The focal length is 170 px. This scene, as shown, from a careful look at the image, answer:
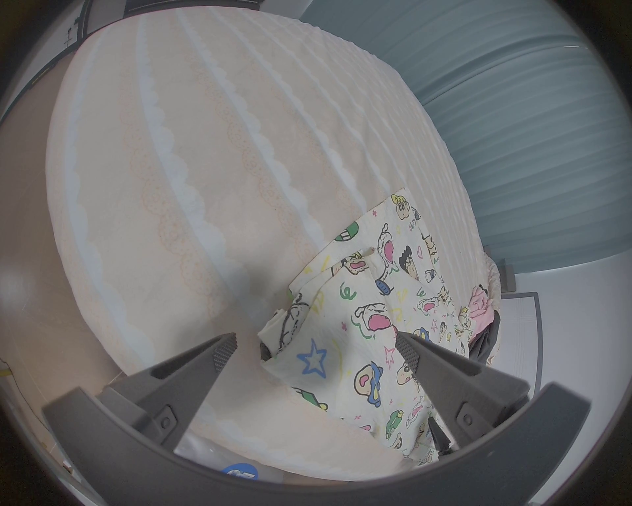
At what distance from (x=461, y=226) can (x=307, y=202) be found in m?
0.689

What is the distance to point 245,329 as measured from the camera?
10.3 cm

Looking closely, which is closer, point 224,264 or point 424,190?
point 224,264

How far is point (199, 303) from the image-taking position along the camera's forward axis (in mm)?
91

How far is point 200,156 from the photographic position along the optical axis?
102mm

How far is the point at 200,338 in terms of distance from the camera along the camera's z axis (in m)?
0.087

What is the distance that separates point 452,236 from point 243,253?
0.550 meters

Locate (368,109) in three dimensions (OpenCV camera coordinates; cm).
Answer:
(10.6, -28.3, 26.8)

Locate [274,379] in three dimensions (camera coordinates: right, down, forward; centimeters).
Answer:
(-2.9, 9.1, 10.4)

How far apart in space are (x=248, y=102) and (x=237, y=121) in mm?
34

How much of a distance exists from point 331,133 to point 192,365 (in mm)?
246

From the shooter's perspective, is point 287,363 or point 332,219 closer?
point 287,363

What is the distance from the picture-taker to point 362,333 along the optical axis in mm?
148

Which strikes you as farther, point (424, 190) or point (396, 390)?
point (424, 190)

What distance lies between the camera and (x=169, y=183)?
0.088 meters

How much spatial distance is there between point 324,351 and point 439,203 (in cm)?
47.8

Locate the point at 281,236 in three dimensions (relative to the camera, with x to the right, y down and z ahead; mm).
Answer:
(-26, -13, 131)

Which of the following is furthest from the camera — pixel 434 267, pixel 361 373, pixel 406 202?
pixel 434 267

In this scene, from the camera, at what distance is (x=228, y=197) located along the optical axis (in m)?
0.112

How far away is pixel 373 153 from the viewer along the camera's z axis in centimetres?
23.3

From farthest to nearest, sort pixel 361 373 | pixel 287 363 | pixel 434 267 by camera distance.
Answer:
1. pixel 434 267
2. pixel 361 373
3. pixel 287 363

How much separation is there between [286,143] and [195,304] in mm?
156

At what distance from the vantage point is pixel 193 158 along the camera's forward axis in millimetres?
99
